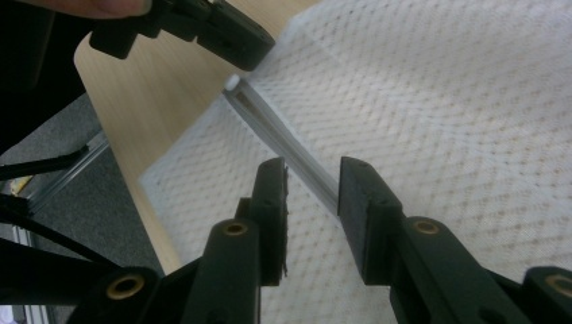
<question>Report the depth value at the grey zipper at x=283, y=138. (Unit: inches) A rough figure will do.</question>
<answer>7 in</answer>
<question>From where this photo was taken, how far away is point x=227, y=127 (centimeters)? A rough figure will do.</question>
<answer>19 cm</answer>
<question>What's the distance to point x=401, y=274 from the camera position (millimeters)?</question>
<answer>69 mm</answer>
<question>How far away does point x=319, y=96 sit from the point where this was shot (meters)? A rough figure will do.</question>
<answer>0.18 m</answer>
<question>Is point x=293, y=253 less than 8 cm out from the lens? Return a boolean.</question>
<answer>false</answer>
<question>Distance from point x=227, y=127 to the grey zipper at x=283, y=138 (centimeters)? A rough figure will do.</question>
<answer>4 cm</answer>
